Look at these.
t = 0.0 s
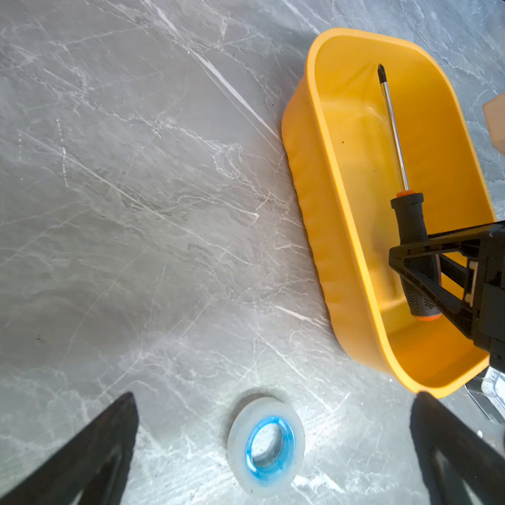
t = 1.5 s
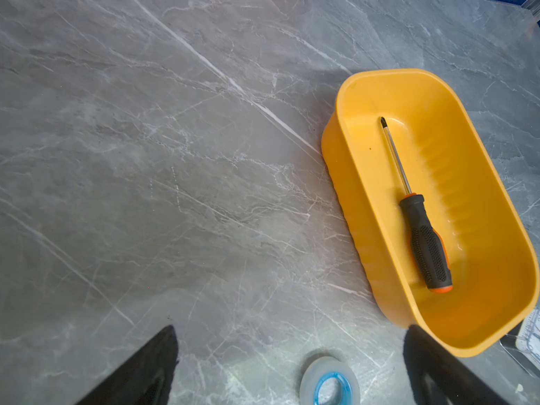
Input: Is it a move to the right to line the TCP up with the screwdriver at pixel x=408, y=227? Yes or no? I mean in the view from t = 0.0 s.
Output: Yes
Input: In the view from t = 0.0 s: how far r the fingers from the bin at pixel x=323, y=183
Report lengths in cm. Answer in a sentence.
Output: I estimate 14.3 cm.
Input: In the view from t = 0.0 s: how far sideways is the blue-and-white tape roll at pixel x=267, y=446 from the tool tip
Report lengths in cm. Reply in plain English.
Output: For the blue-and-white tape roll at pixel x=267, y=446: 0.7 cm to the left.
